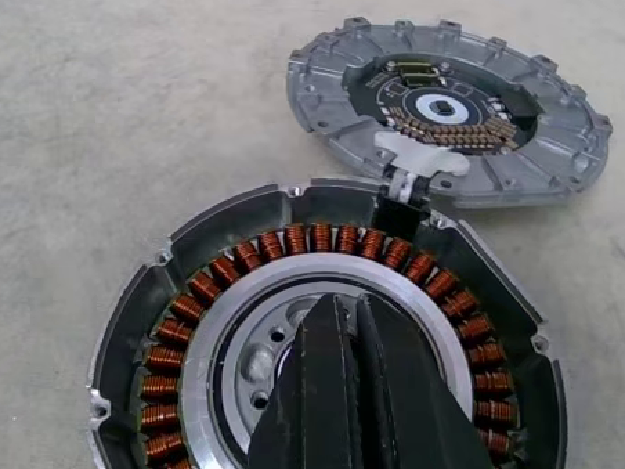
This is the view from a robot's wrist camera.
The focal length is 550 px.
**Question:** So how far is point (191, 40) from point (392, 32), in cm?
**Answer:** 6.3 cm

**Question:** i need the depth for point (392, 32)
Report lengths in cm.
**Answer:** 16.4 cm

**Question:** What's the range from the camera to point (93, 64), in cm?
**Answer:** 16.2 cm

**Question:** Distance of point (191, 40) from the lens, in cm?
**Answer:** 17.1 cm

